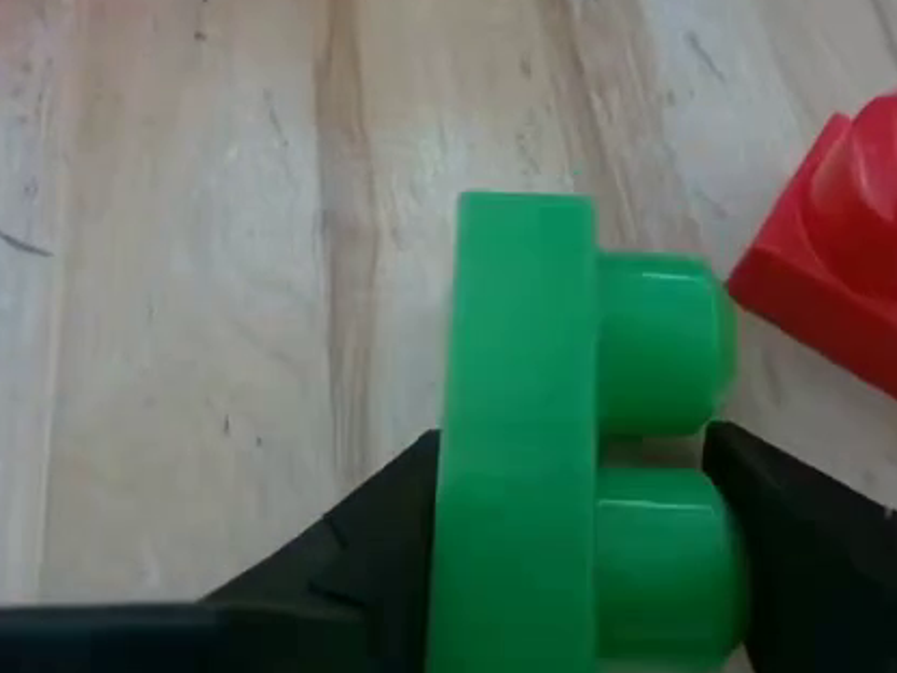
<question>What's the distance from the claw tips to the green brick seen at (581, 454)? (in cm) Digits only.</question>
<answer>2.5</answer>
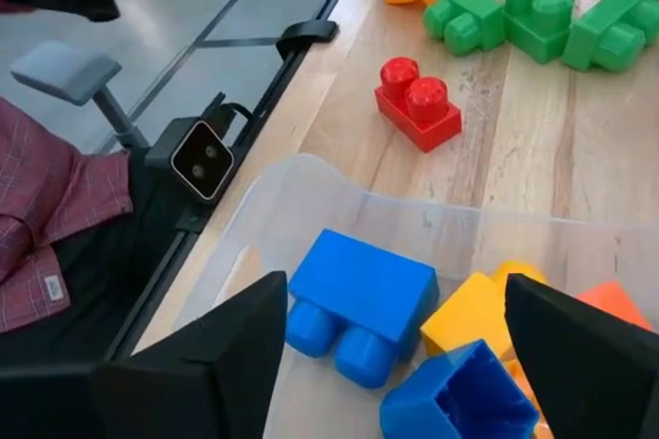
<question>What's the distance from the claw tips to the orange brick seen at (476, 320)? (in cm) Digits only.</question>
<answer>6.8</answer>
